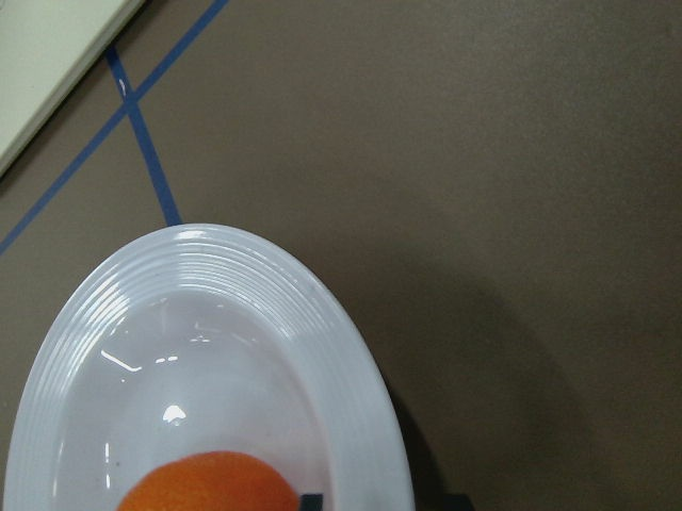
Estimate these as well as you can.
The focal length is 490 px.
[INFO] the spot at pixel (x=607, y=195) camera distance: 16.6 cm
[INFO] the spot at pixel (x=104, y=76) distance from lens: 34.1 cm
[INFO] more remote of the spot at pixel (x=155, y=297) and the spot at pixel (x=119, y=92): The spot at pixel (x=119, y=92)
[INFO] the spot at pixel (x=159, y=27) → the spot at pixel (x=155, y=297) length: 19.8 cm
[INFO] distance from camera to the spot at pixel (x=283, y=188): 24.0 cm
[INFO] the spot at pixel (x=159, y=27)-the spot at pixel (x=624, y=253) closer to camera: The spot at pixel (x=624, y=253)
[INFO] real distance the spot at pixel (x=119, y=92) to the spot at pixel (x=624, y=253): 31.2 cm
